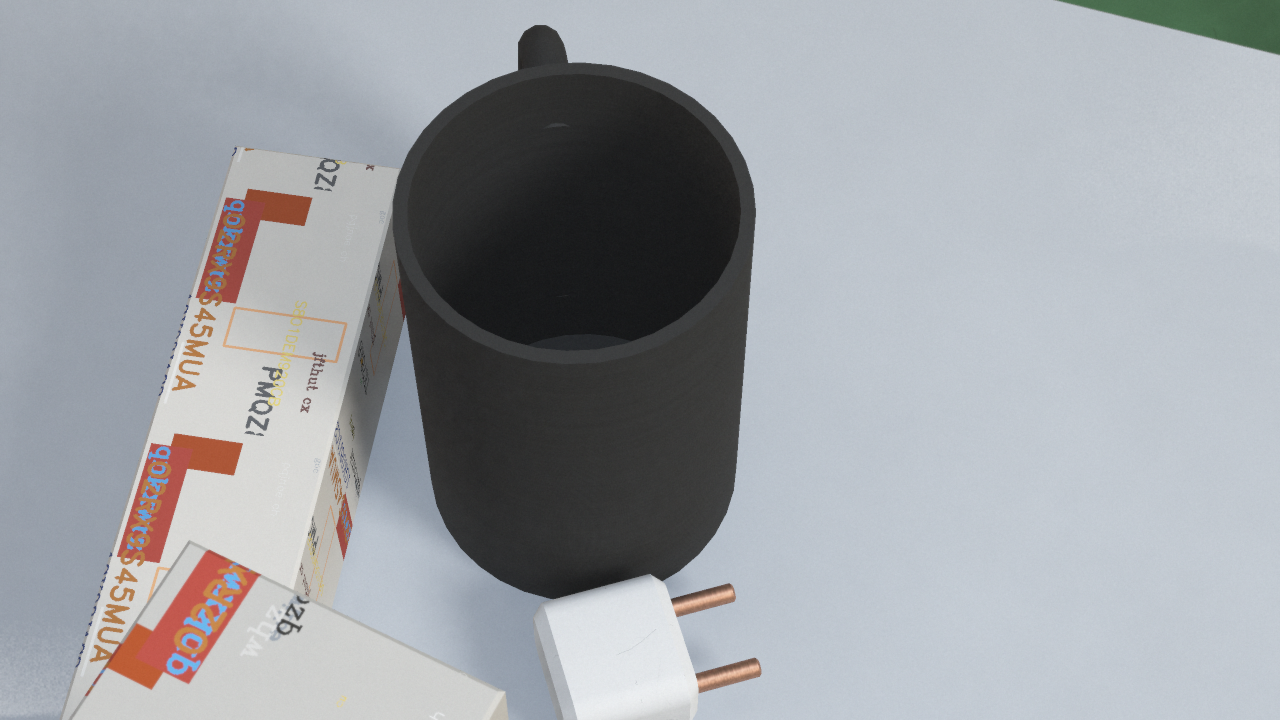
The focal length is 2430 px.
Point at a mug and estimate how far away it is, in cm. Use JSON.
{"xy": [572, 262], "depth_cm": 56.4}
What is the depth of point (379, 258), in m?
0.56
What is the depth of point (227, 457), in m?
0.53
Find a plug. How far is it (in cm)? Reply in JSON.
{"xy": [628, 652], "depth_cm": 52.9}
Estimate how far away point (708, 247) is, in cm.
53.0
